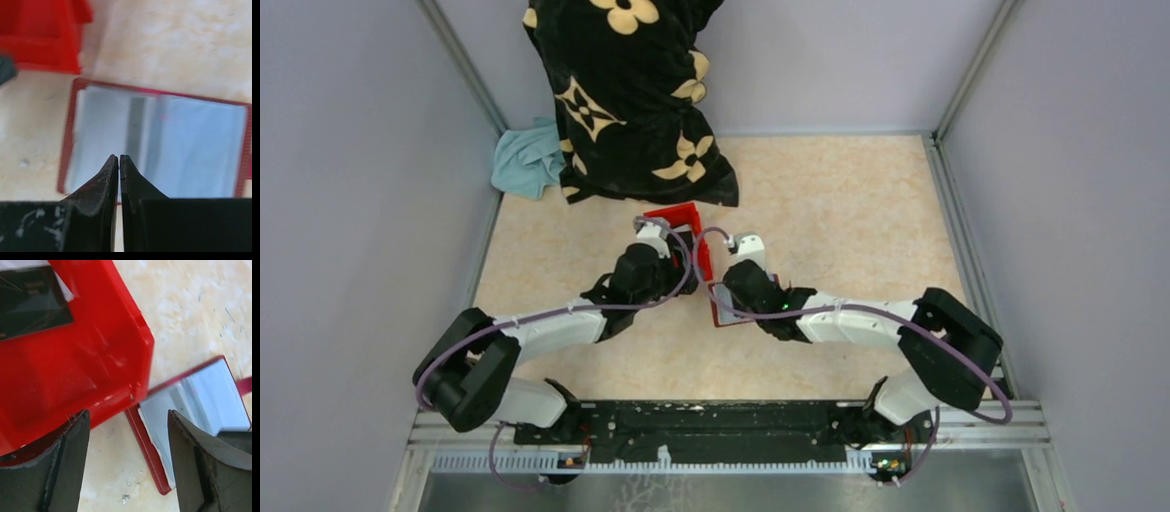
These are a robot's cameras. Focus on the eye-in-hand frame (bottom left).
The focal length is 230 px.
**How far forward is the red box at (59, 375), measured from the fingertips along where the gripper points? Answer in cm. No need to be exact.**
Roughly 6 cm ahead of the tips.

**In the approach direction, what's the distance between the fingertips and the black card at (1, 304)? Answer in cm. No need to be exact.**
Around 8 cm to go.

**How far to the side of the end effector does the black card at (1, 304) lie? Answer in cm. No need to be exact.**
Roughly 10 cm left for the black card at (1, 304).

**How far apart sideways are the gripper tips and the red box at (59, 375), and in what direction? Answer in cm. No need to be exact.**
Close to 6 cm left.

